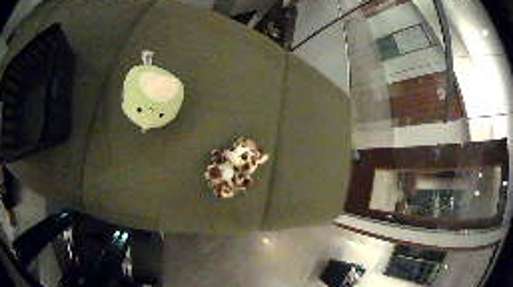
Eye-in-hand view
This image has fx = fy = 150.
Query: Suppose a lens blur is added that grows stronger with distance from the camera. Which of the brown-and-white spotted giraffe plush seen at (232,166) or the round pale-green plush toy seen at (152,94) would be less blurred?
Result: The round pale-green plush toy
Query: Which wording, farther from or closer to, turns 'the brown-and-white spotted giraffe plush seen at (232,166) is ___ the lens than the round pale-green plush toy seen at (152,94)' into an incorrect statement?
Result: Closer to
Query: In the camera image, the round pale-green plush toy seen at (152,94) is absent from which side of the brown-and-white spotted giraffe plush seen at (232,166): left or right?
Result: Right
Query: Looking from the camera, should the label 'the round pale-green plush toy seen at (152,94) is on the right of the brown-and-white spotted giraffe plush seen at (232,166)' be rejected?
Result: Yes
